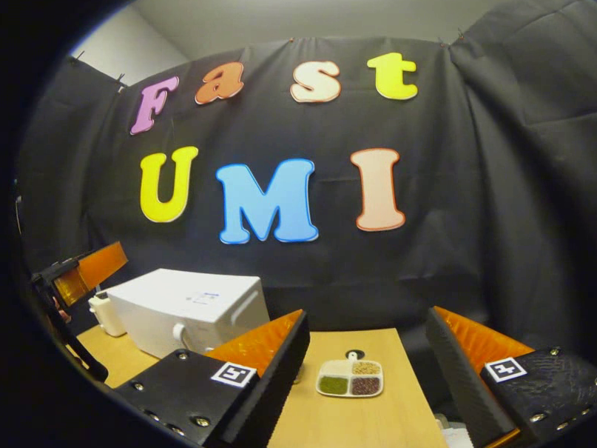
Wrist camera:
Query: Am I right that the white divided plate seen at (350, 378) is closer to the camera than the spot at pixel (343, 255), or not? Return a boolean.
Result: True
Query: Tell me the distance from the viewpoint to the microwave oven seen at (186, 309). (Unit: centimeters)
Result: 44 centimeters
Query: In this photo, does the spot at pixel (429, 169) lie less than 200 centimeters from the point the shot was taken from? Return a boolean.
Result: True
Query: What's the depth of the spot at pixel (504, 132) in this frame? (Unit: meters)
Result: 0.45 meters
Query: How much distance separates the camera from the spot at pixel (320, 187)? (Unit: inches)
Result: 30 inches
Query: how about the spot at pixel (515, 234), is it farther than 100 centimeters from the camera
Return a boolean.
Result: False
